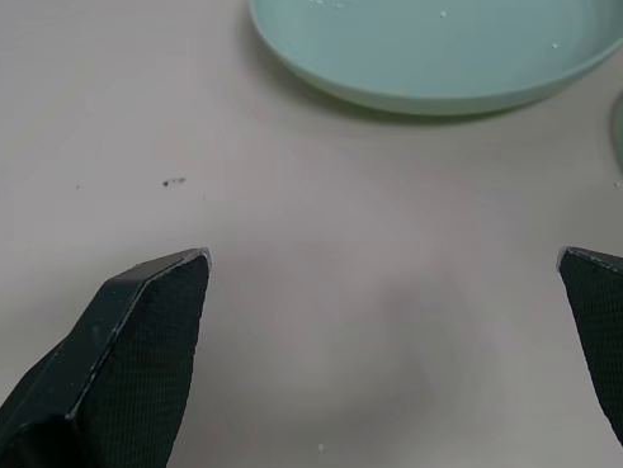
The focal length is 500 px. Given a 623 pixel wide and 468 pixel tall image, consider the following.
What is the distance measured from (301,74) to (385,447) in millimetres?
155

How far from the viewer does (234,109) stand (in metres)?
0.232

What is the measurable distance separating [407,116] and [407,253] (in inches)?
2.84

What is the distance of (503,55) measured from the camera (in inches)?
8.92

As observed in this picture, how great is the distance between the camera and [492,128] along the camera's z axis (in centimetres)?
20.3

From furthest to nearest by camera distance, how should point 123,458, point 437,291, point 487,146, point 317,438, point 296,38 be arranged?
point 296,38
point 487,146
point 437,291
point 317,438
point 123,458

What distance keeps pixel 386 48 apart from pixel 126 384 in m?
0.213

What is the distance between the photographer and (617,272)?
79 millimetres

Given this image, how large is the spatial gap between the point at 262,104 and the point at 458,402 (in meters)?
0.156

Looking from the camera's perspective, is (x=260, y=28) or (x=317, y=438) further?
(x=260, y=28)

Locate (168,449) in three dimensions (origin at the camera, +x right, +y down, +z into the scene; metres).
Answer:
(-0.022, 0.033, 0.079)

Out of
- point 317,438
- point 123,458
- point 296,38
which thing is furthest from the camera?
point 296,38

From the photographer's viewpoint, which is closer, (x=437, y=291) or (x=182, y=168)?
(x=437, y=291)

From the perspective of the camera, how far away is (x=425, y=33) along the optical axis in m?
0.245

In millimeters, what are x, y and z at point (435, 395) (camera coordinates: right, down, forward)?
(35, 45, 138)

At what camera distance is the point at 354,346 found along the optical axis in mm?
153

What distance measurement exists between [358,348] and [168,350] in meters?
0.083

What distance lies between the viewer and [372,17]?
0.842 ft

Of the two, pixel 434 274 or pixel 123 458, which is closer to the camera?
pixel 123 458

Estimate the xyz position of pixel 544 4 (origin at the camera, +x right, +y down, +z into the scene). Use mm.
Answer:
(119, -118, 245)

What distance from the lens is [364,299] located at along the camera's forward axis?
0.163m

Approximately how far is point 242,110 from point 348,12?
8.6cm

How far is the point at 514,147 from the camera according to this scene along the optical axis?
0.196 m
